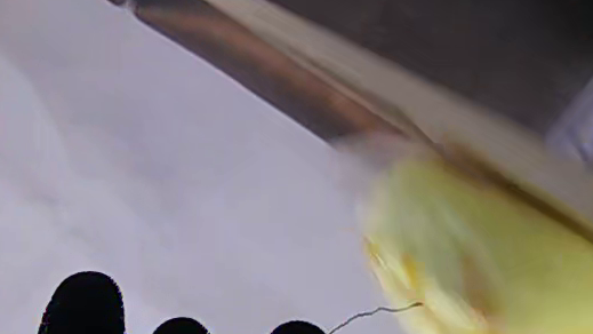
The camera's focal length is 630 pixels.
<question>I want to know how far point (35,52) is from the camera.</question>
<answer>58.0 cm</answer>
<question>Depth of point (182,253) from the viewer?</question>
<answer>50.2 cm</answer>
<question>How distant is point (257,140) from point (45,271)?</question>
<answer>22.9 cm</answer>
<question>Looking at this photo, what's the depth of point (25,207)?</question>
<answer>55.3 cm</answer>
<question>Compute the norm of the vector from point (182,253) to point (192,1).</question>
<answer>21.5 cm</answer>
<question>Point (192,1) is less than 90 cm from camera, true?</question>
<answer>yes</answer>
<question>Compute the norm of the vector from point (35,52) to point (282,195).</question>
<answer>28.9 cm</answer>
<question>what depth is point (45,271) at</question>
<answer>53.5 cm</answer>
